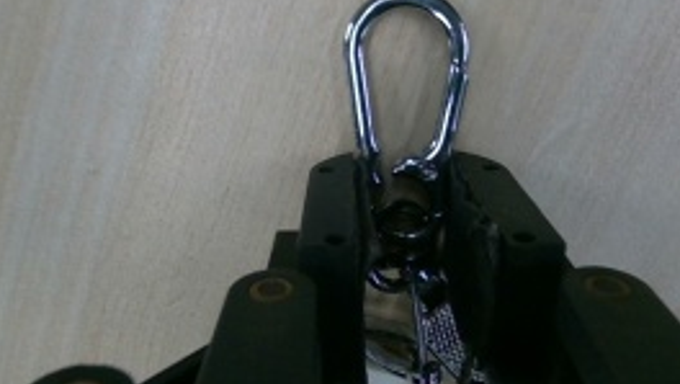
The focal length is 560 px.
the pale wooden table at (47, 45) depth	10.5 cm
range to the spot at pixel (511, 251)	6.9 cm
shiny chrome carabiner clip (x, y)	(408, 76)
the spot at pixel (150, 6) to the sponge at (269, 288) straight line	not in this picture
